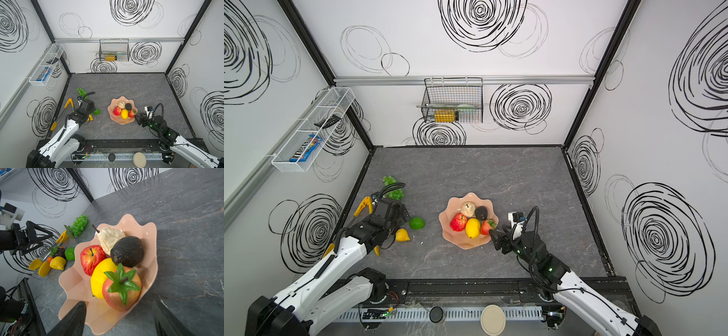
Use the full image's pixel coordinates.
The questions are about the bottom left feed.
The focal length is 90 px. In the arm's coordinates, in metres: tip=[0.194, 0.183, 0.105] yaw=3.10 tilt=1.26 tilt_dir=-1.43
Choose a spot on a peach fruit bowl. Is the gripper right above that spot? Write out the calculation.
Peach fruit bowl: pixel (74, 283)
Where the gripper would land: (147, 320)
Error right in the picture ≈ -0.160 m
Error up in the picture ≈ 0.082 m
Picture right, in the arm's axes = (cos(yaw), sin(yaw)) = (cos(3.10), sin(3.10)) = (-0.999, 0.042)
Picture up, in the arm's axes = (-sin(yaw), cos(yaw)) = (-0.042, -0.999)
Move = error right · picture right + error up · picture up = -0.160 · (-0.999, 0.042) + 0.082 · (-0.042, -0.999) = (0.156, -0.089) m
Goal = tip + move = (0.194, 0.183) + (0.156, -0.089) = (0.350, 0.094) m
Distance to move = √(0.156² + (-0.089)²) = 0.180 m
Lined up (within 0.02 m)? 0.180 ≥ 0.02, so no
